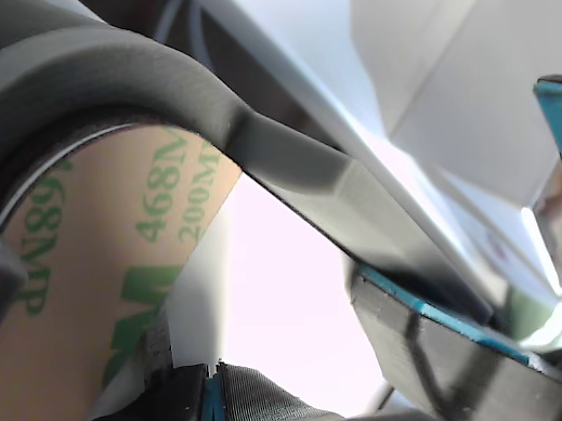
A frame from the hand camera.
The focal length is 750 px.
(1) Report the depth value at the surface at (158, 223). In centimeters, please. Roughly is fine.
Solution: 11 cm.
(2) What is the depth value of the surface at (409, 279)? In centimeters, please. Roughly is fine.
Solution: 14 cm.
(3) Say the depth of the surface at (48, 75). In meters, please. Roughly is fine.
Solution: 0.09 m.
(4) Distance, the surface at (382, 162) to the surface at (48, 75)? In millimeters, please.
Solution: 259 mm.
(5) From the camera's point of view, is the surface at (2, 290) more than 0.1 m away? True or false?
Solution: False.
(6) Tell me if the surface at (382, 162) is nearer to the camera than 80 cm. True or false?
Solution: True.
